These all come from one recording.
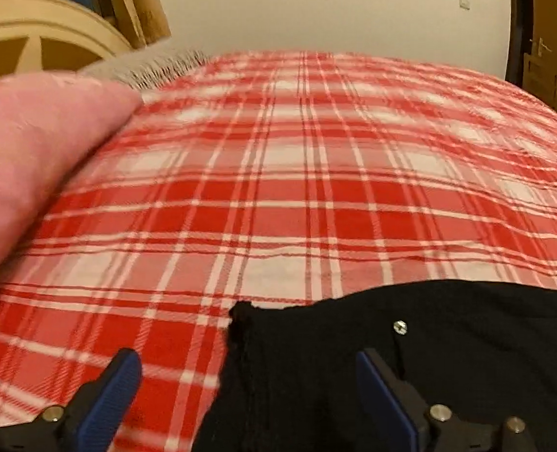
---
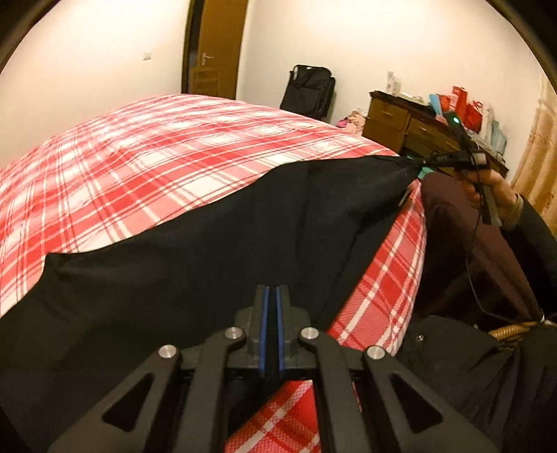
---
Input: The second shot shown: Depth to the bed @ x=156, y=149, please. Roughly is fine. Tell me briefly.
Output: I'd say 37 centimetres.
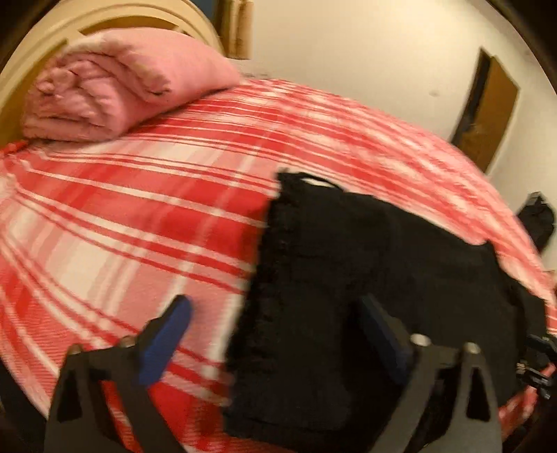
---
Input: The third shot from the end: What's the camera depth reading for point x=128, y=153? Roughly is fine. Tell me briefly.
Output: Point x=128, y=153 sits about 37 centimetres away.
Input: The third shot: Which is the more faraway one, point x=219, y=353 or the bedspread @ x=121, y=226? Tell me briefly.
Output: The bedspread @ x=121, y=226 is more distant.
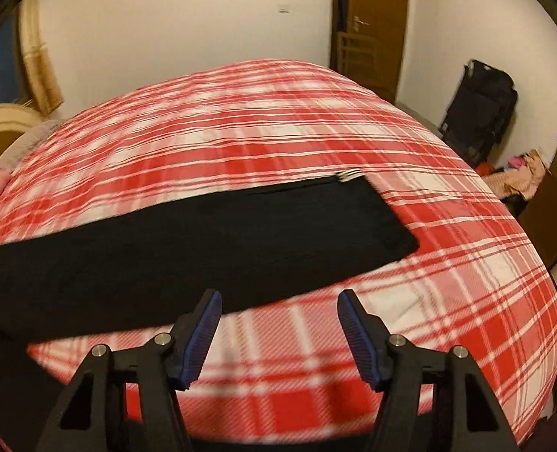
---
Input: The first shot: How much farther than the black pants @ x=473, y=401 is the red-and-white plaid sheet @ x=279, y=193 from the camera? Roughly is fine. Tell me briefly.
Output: Depth difference is 16 centimetres.
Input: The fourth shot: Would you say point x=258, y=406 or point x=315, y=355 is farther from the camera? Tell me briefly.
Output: point x=315, y=355
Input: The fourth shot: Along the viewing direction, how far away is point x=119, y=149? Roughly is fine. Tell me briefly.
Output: I'd estimate 37 centimetres.
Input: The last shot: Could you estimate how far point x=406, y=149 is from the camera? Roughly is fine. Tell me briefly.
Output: Close to 35 centimetres.
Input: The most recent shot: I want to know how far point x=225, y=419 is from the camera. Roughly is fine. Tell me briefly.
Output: Around 12 centimetres.
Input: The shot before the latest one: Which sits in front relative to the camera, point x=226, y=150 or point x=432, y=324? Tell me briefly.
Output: It looks like point x=432, y=324 is nearer.
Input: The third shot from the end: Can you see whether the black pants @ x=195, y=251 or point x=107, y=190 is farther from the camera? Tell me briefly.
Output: It's point x=107, y=190.
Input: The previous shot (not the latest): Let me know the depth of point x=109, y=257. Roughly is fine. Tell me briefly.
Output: Its depth is about 12 centimetres.
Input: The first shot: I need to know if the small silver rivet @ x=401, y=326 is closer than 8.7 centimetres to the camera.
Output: nope
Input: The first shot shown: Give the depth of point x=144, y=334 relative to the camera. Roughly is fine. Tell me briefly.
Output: Roughly 17 centimetres from the viewpoint.
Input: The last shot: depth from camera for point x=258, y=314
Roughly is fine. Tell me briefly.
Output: About 17 centimetres from the camera.
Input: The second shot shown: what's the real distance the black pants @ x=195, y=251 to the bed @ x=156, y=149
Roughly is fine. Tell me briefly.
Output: 32 centimetres
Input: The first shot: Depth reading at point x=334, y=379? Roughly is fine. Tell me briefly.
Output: 14 centimetres from the camera.
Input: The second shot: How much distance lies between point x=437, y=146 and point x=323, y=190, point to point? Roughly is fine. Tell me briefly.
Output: Just about 146 centimetres.
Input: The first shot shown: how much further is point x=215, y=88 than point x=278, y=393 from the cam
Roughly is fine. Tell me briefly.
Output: About 46 centimetres further away.
